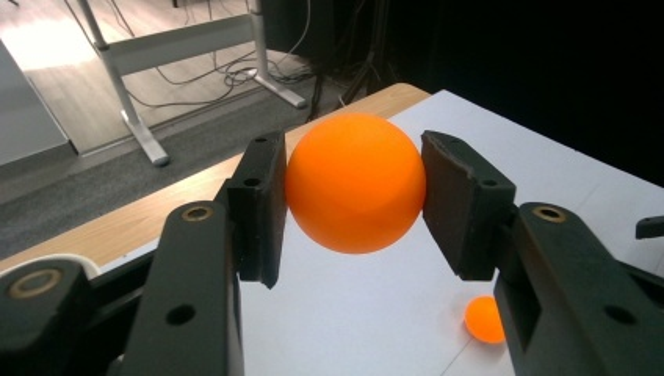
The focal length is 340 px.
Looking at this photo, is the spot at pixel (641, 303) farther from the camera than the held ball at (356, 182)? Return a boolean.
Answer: False
